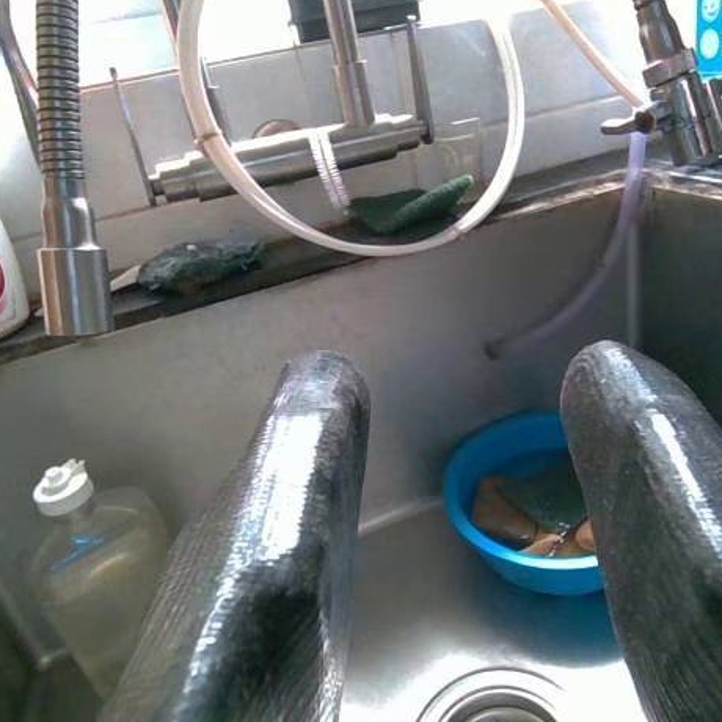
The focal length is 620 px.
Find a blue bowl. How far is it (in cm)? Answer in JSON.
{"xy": [488, 454], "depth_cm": 47.9}
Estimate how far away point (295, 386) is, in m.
0.081
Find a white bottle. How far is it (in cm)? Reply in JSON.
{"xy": [98, 564], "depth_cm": 34.1}
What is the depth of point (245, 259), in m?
0.395
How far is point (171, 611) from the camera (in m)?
0.056
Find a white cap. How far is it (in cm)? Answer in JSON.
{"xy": [63, 490], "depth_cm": 33.2}
